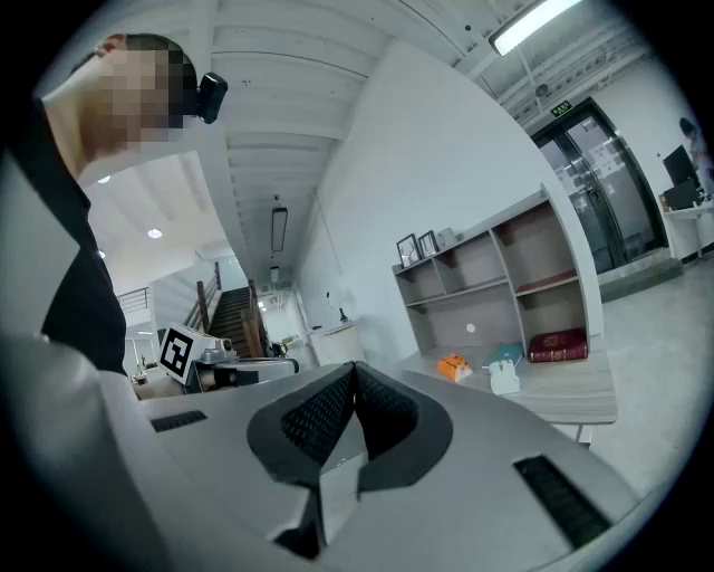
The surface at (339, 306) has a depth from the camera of 6 feet.
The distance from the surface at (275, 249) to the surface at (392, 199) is 8 feet.
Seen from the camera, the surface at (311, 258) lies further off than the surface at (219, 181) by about 5 feet.
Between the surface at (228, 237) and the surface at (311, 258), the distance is 5 feet.
